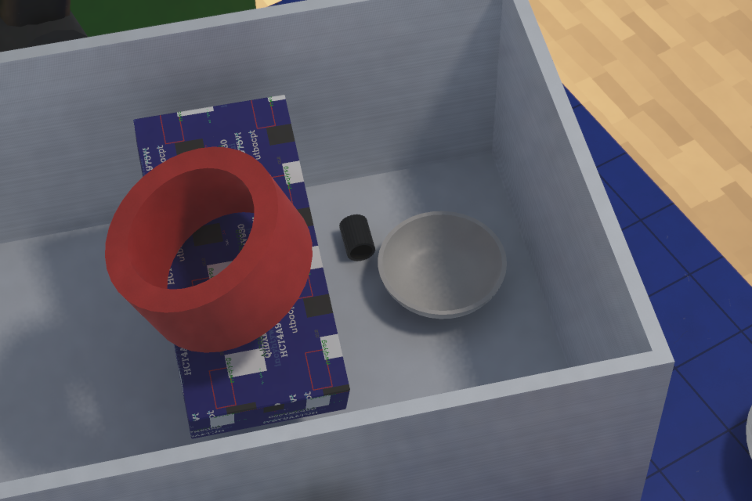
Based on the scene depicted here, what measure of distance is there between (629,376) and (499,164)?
0.313m

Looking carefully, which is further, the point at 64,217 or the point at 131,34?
the point at 64,217

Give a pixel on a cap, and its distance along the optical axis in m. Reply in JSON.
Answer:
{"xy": [357, 237], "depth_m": 1.073}

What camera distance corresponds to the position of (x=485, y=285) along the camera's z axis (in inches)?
41.83

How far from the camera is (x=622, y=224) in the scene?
3.626 feet

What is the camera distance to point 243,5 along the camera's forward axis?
68.69 inches

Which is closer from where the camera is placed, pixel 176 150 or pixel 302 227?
pixel 302 227

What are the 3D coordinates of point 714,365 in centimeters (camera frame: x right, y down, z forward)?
(21.4, 7.3, 103.6)

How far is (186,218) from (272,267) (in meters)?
0.091

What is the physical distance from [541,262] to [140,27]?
2.492ft

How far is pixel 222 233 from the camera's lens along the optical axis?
0.959 metres

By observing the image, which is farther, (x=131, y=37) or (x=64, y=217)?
(x=64, y=217)

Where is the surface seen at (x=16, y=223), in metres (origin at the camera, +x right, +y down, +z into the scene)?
(-0.238, -0.018, 1.085)

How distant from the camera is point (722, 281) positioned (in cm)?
107.6

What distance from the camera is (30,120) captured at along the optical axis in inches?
39.81

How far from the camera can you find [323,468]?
0.842 meters

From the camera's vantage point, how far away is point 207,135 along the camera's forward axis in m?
0.981

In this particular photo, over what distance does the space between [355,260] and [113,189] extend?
0.166 meters
